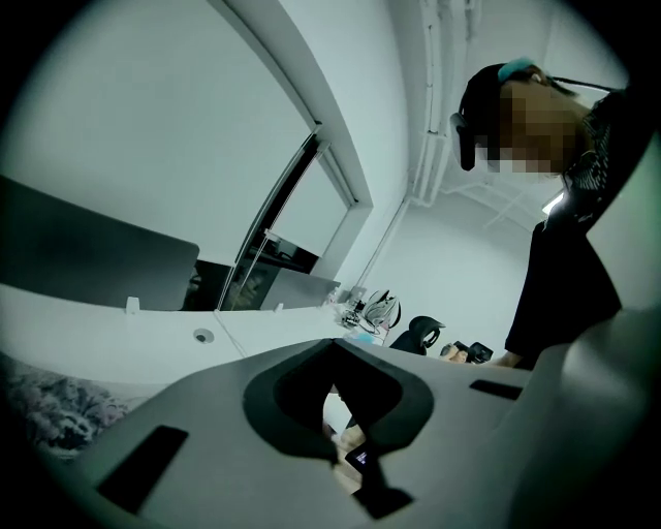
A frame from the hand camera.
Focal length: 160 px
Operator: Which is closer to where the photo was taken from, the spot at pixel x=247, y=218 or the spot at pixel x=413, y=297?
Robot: spot at pixel x=247, y=218
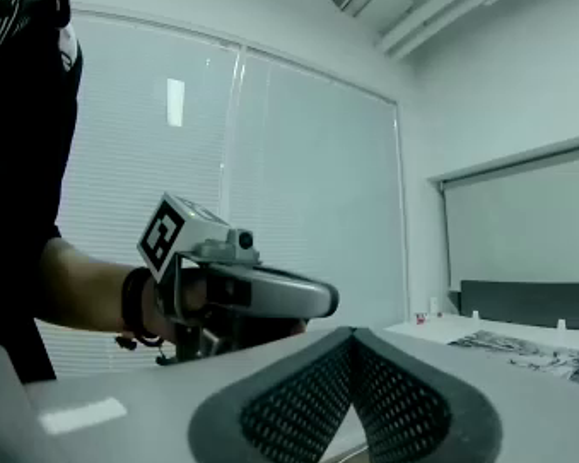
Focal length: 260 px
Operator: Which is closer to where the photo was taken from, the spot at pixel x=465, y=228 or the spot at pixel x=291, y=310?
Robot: spot at pixel x=291, y=310
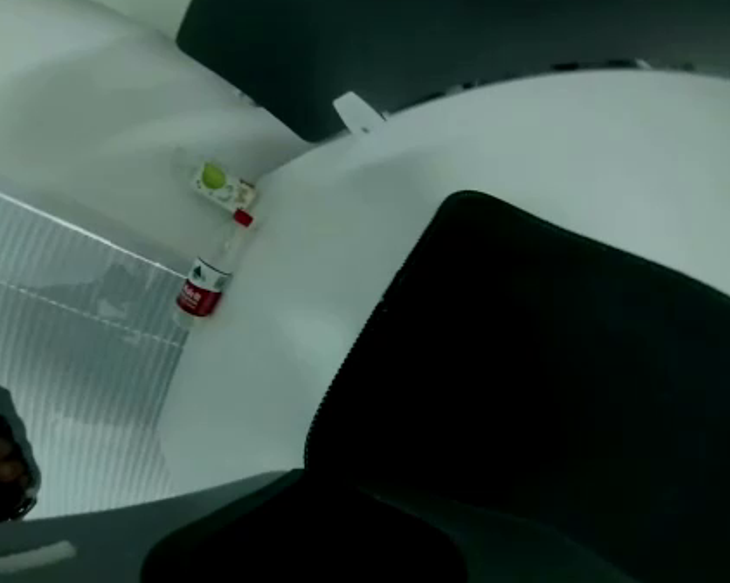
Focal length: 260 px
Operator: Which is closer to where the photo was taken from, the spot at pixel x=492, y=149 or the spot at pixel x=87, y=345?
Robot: spot at pixel x=492, y=149
